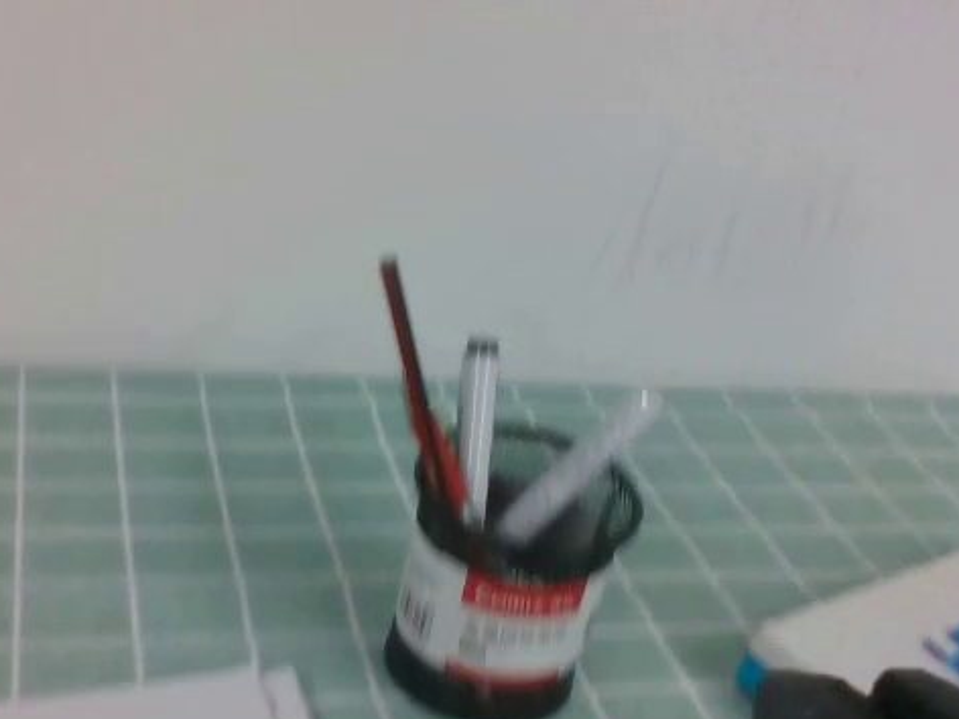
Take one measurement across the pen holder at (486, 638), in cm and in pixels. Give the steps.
Actual size: about 7.5 cm
Opposite edges: (413, 537), (592, 610)
Size in pixels = sqrt((592 - 413)^2 + (610 - 537)^2) = 193 px
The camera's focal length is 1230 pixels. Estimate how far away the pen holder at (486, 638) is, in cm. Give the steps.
Distance from the camera = focal length * actual size / size in pixels = 1230 * 7.5 / 193 = 47.8 cm
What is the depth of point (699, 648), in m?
0.558
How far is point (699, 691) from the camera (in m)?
0.534
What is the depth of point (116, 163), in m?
0.615
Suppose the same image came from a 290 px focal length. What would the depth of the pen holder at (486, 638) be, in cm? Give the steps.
Distance from the camera = focal length * actual size / size in pixels = 290 * 7.5 / 193 = 11.3 cm
